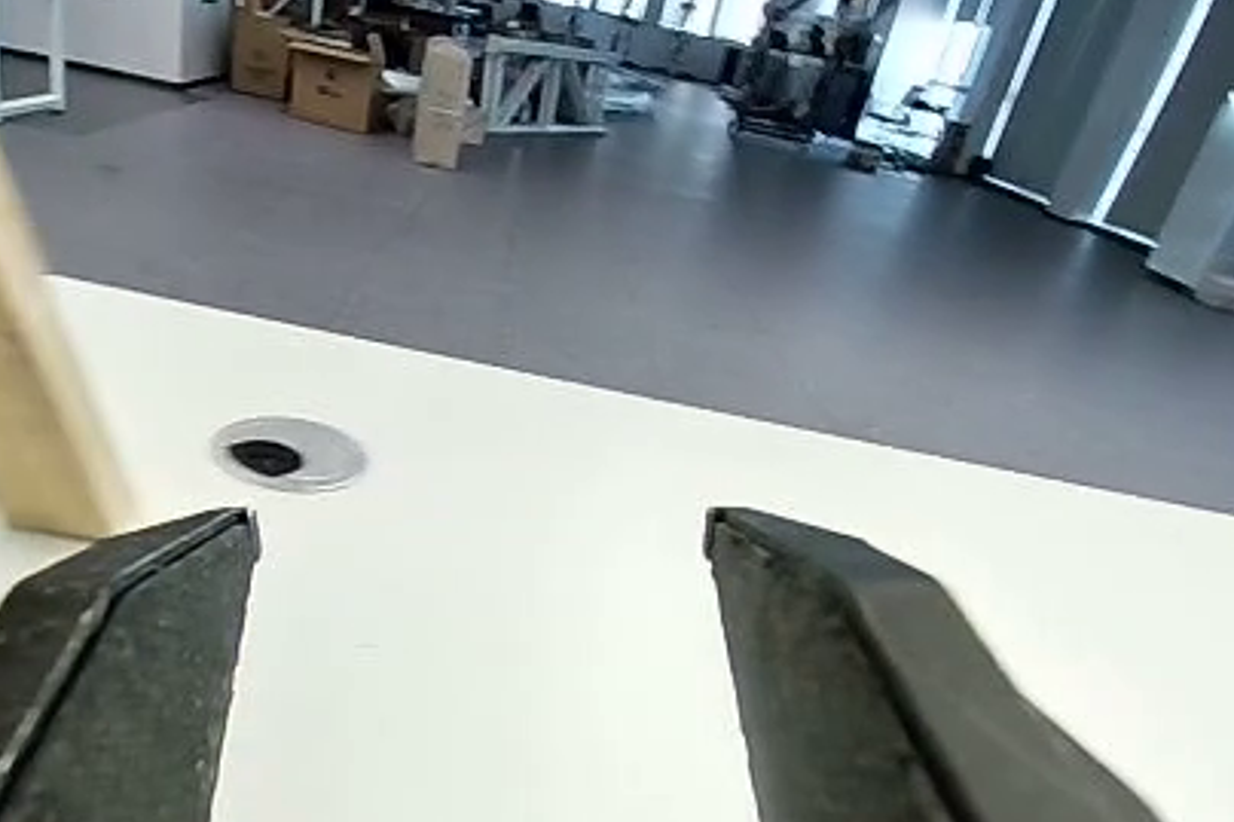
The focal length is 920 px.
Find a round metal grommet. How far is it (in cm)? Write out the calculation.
Position in the image: (288, 453)
Opposite edges: (212, 453), (365, 453)
Span in pixels = 365 - 212 = 153 px
Actual span ≈ 5.7 cm
Distance from the camera = focal length * actual span / span in pixels = 920 * 5.7 / 153 = 34.3 cm
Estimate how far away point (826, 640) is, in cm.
7.2
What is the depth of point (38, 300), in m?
0.233
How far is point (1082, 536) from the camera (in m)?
0.406
